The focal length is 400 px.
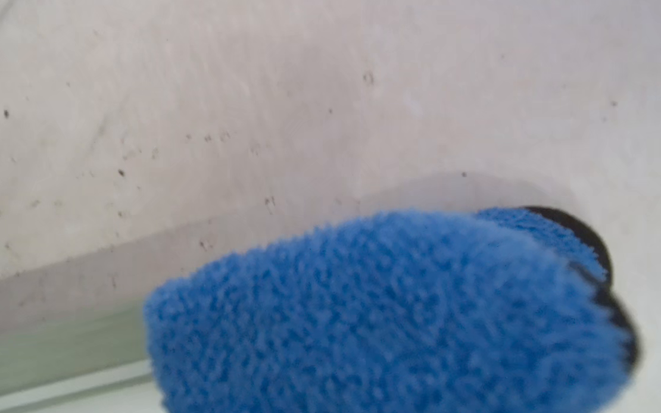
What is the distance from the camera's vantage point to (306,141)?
129 millimetres

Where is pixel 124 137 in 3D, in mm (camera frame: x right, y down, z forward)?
(-70, -21, 131)

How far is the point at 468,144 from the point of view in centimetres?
12.8

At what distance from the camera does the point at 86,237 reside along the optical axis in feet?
0.43

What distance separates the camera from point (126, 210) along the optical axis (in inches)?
5.11

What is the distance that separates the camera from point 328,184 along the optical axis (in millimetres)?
128

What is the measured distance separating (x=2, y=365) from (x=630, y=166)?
0.20m

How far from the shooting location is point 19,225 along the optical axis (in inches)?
5.16

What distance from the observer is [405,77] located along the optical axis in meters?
0.13

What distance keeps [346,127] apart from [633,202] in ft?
0.28

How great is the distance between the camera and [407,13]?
0.13m

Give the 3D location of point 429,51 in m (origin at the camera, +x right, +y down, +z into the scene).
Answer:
(0.029, -0.044, 0.130)

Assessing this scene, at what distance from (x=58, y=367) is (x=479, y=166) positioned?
14.6 centimetres

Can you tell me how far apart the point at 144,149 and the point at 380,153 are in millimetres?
77

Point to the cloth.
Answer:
(382,374)
